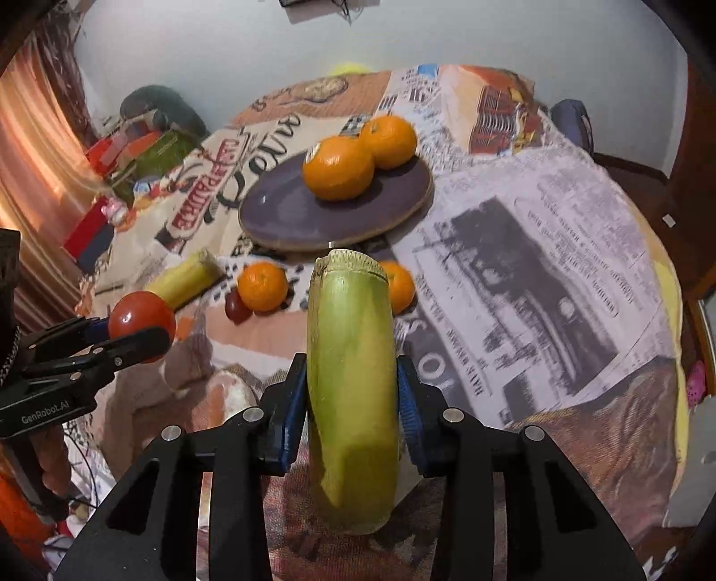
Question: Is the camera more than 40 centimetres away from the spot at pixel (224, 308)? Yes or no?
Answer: no

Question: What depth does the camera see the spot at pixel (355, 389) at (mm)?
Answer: 90 millimetres

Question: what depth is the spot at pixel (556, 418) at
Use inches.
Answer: 4.4 inches

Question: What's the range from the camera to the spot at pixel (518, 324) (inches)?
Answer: 5.9 inches

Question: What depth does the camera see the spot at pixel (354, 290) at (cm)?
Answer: 10.5 centimetres

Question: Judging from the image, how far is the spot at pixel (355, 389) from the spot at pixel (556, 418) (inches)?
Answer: 4.8 inches

